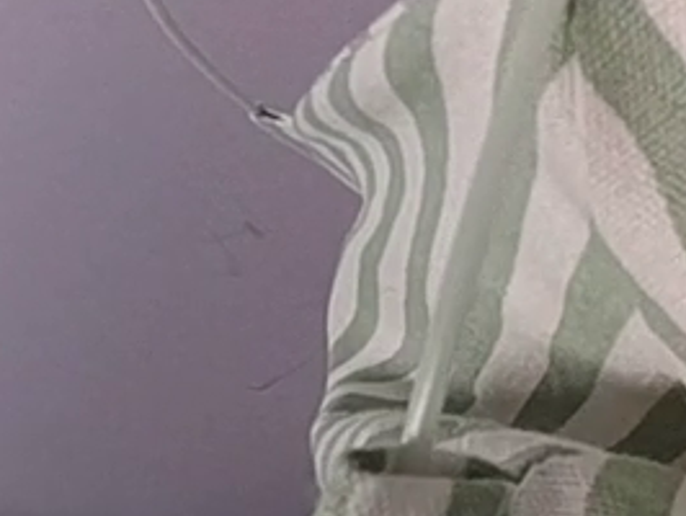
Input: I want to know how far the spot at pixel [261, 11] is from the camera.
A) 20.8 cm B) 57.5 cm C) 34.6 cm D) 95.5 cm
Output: B
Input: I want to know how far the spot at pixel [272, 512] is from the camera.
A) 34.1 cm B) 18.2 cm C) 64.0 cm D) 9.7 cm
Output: C
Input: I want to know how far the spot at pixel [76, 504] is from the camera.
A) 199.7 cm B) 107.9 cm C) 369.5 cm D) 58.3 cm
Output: D
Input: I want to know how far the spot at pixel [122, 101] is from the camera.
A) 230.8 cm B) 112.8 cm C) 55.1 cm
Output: C
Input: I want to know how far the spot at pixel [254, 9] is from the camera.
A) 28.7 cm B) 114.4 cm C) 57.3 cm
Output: C
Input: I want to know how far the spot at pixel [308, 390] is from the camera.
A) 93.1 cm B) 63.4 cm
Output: B
